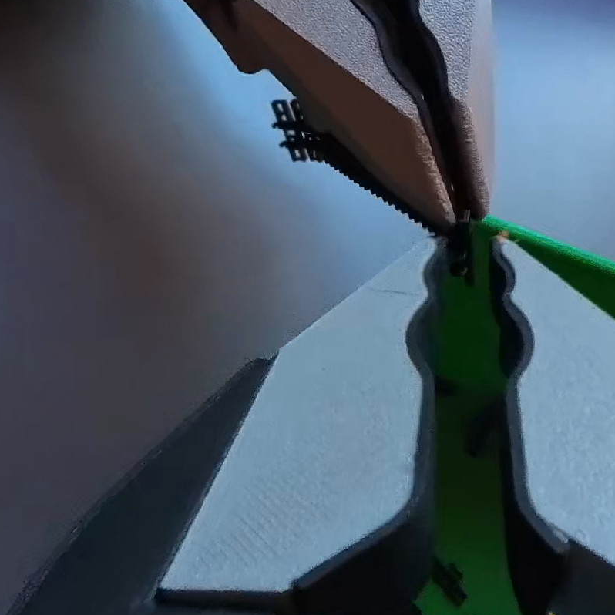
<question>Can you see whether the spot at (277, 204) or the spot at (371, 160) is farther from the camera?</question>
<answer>the spot at (277, 204)</answer>
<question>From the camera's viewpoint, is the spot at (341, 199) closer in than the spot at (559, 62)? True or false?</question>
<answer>true</answer>
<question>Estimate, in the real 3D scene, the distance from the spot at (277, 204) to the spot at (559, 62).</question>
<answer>20.2 centimetres</answer>
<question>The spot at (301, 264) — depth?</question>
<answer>28.4 centimetres</answer>
